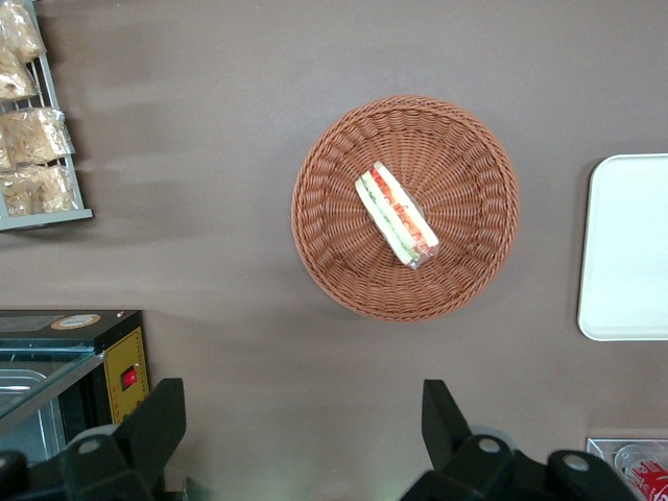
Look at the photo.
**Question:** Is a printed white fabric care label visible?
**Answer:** no

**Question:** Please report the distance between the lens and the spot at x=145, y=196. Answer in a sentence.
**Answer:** The spot at x=145, y=196 sits about 59.3 centimetres away.

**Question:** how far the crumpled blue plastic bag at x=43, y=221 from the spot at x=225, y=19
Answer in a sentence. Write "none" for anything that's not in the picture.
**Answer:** none

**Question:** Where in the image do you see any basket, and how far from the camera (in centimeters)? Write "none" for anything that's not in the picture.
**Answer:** x=459, y=137, 52.2 centimetres

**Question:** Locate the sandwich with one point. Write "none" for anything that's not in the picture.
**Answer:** x=398, y=215

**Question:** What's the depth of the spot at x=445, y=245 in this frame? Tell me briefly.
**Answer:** 57.1 centimetres from the camera.

